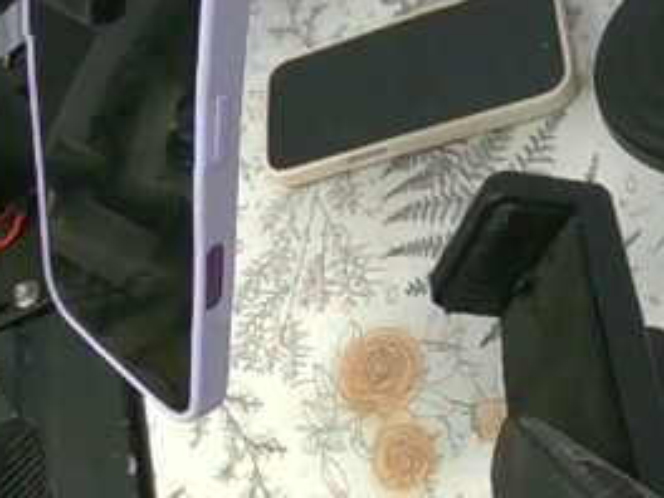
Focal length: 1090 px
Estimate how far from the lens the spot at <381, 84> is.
0.524 m
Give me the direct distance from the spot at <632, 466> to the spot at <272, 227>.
0.368 m
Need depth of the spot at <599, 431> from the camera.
0.174 m
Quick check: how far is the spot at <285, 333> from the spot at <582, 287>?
0.309 m
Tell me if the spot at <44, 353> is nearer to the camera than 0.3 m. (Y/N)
N
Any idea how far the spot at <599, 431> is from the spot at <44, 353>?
0.416 m
